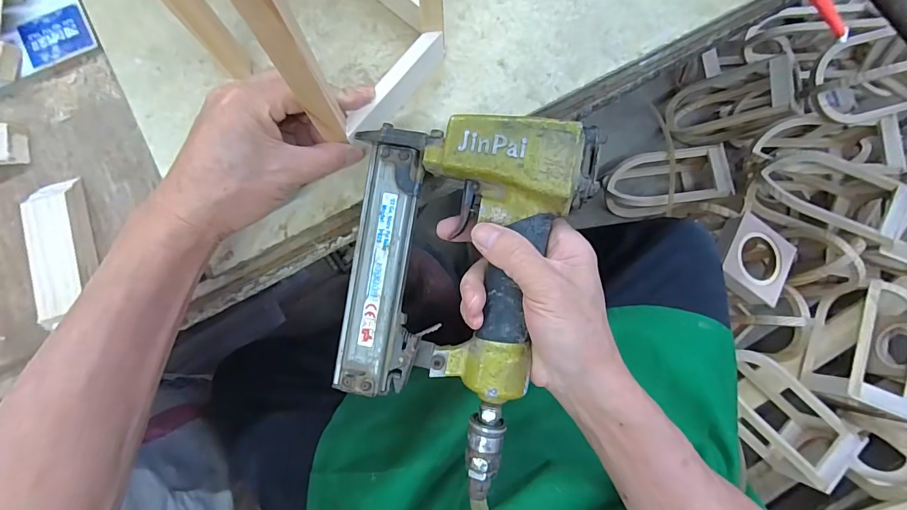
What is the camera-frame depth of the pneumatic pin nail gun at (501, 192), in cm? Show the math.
Opposite edges: (384, 124), (384, 395)
True size across the view ≈ 16.8 cm
Apparent size = 395 - 124 = 271 px
Focal length ≈ 410 px
Distance from the camera = focal length * true size / apparent size = 410 * 16.8 / 271 = 25.4 cm
